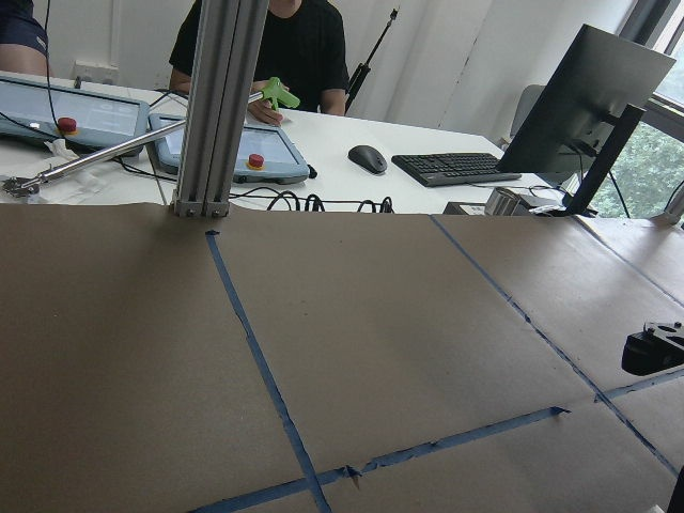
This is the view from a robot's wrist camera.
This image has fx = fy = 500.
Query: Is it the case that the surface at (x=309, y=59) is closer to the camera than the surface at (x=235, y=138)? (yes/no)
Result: No
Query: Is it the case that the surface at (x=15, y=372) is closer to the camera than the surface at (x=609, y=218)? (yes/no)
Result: Yes
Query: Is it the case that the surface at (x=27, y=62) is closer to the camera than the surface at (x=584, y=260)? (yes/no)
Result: No
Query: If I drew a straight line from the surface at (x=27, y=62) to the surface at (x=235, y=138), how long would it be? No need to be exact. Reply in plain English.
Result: Straight line: 0.85 m.
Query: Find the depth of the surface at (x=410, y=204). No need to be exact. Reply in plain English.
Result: 1.12 m, roughly.
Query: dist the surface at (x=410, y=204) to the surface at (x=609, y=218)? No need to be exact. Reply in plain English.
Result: ~0.47 m
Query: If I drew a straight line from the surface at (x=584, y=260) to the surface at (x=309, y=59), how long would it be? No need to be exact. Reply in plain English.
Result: Close to 0.97 m.
